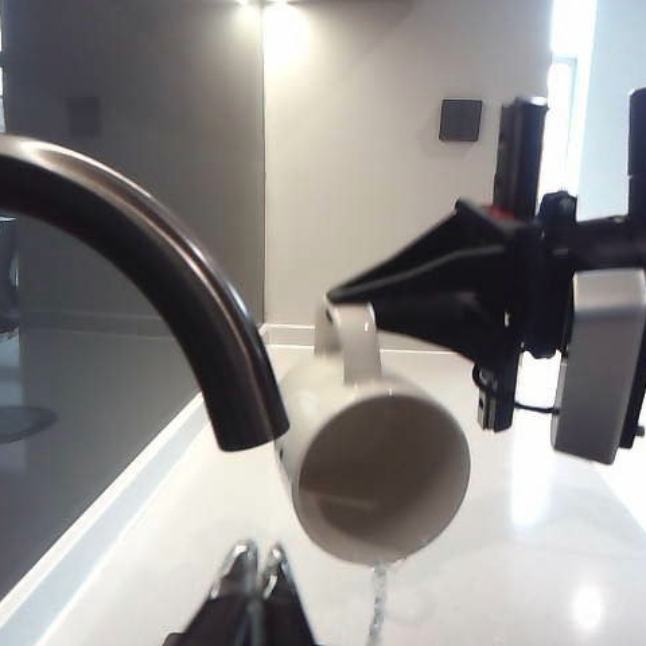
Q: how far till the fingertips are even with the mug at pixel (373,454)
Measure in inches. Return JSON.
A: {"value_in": 7.1}
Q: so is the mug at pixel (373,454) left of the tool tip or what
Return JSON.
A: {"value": false}
